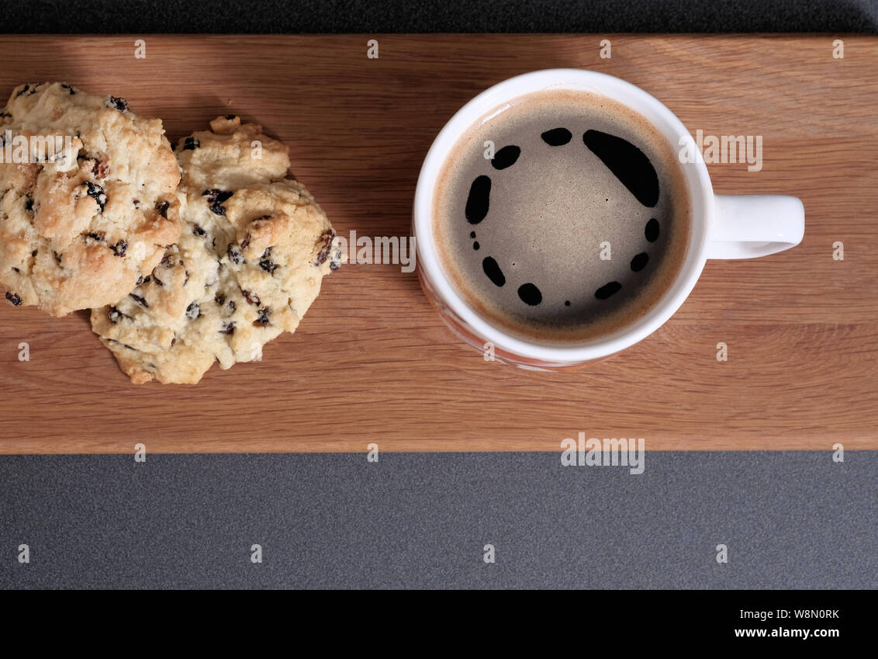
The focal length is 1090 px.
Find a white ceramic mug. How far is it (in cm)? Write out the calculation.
Location: (706, 227)
Edge pixels: (418, 239), (803, 209)
Apparent size = √((803 - 418)² + (239 - 209)²) = 386 px
True size ≈ 11.0 cm
Depth = focal length × true size / apparent size = 1090 × 11.0 / 386 = 31.1 cm
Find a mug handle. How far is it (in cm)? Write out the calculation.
Location: (755, 226)
Edge pixels: (710, 234), (803, 216)
Apparent size = √((803 - 710)² + (234 - 216)²) = 95 px
True size ≈ 2.7 cm
Depth = focal length × true size / apparent size = 1090 × 2.7 / 95 = 31.0 cm
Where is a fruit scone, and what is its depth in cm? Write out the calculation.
Location: (223, 261)
Edge pixels: (143, 383), (288, 150)
Apparent size = √((288 - 143)² + (383 - 150)²) = 274 px
True size ≈ 8.8 cm
Depth = focal length × true size / apparent size = 1090 × 8.8 / 274 = 35.0 cm
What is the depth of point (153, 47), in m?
0.370
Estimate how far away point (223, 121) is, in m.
0.365
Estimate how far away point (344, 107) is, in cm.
37.1
